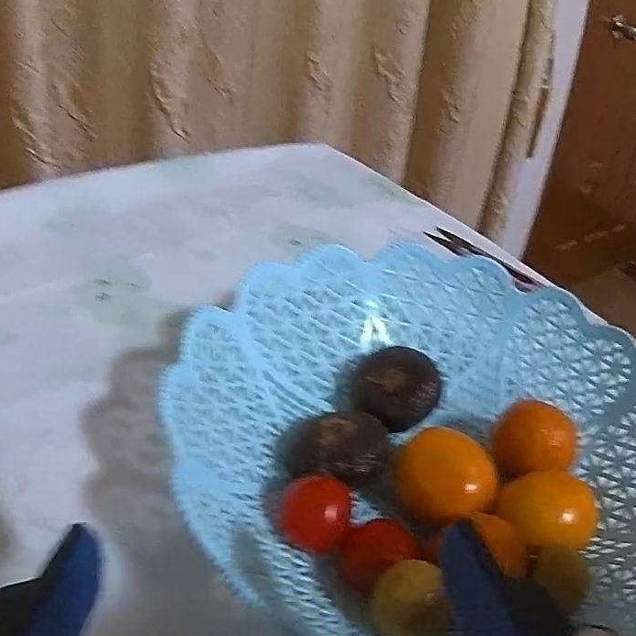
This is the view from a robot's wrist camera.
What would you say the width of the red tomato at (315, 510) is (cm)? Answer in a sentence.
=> The physical width of the red tomato at (315, 510) comes out to 2.4 cm.
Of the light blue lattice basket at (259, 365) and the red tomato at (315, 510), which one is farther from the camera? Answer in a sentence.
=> Comparing the red tomato at (315, 510) with the light blue lattice basket at (259, 365), the object at greater depth is the light blue lattice basket.
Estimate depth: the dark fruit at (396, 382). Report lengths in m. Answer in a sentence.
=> Relative to the camera, the dark fruit at (396, 382) sits at a depth of 0.240 m.
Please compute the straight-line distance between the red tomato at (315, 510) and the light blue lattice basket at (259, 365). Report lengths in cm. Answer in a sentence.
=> Measured point to point, the red tomato at (315, 510) and the light blue lattice basket at (259, 365) are 7.6 cm apart.
